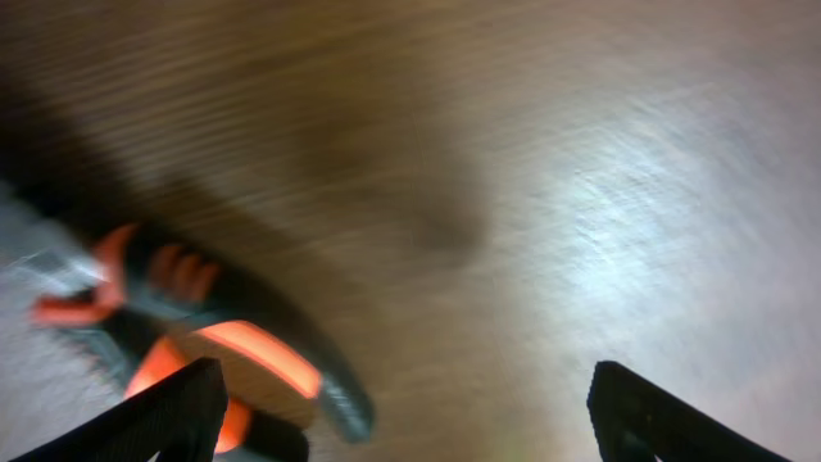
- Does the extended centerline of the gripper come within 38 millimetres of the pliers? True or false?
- false
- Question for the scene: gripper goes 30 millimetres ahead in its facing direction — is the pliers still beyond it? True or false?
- false
